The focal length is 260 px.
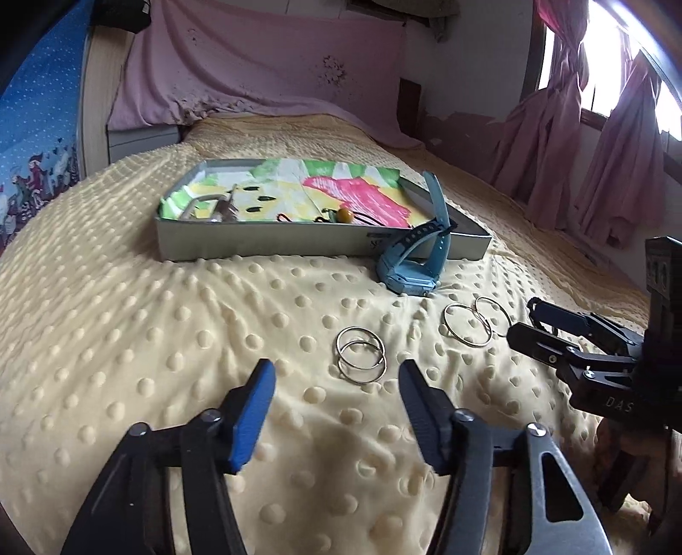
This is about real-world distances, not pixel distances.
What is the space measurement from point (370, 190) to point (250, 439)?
408 mm

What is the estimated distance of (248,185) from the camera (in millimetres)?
334

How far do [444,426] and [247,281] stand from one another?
14.4 cm

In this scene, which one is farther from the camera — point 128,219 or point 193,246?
point 128,219

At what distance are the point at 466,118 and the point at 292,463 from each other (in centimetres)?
169.2

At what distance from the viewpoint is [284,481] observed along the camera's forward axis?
0.301 ft

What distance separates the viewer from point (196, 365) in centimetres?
11.9

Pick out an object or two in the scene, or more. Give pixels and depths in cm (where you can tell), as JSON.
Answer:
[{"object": "bead cord", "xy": [344, 214]}, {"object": "blue watch", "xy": [411, 273], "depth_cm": 22.1}, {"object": "pink sheet", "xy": [264, 64]}, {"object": "yellow dotted blanket", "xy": [171, 342], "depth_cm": 12.2}, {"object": "shallow grey box", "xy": [273, 246], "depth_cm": 19.6}]

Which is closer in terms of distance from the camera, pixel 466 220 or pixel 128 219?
pixel 128 219

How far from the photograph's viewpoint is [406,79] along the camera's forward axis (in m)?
1.293

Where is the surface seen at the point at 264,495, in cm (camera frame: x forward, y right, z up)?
(8.5, -3.0, -8.3)

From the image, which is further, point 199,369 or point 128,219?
point 128,219

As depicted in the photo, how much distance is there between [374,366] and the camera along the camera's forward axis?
149 millimetres

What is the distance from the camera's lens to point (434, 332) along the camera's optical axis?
0.174 metres

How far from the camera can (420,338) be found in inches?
6.66

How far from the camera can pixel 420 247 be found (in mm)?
236

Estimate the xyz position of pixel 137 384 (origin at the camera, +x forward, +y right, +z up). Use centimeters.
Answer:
(9.9, -10.0, -4.4)

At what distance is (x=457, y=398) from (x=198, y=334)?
153 mm
